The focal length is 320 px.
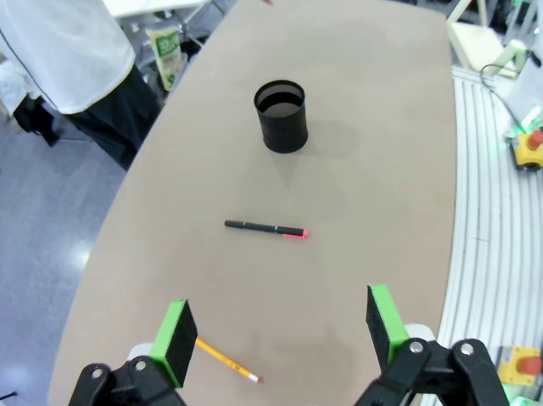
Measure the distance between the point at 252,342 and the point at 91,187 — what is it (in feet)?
5.898

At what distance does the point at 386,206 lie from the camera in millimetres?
493

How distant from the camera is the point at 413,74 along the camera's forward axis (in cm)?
60.9

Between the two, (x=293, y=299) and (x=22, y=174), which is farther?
(x=22, y=174)

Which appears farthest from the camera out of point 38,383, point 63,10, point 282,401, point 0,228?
point 0,228

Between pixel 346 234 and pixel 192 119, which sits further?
pixel 192 119

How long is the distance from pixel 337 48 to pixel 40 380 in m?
2.155

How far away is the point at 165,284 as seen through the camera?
488 millimetres

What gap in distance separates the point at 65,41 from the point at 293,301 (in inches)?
34.55

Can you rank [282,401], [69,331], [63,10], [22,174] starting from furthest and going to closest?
1. [22,174]
2. [63,10]
3. [69,331]
4. [282,401]

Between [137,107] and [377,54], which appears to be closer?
[377,54]

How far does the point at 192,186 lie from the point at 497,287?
2.091 ft

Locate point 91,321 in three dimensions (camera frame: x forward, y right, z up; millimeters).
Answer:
(476, -318, -206)

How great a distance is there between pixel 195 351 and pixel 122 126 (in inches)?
35.22

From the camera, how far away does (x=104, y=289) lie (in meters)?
0.498

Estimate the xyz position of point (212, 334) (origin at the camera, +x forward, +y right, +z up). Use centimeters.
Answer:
(44.5, -8.9, -19.6)

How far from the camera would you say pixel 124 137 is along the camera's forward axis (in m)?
1.157

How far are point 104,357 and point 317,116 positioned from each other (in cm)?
58.1

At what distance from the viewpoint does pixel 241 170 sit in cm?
55.9

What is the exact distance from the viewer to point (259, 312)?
451mm

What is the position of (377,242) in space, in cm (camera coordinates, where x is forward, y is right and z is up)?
(47.0, 16.2, -6.1)

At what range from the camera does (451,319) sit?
0.517 metres

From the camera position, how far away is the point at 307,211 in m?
0.508
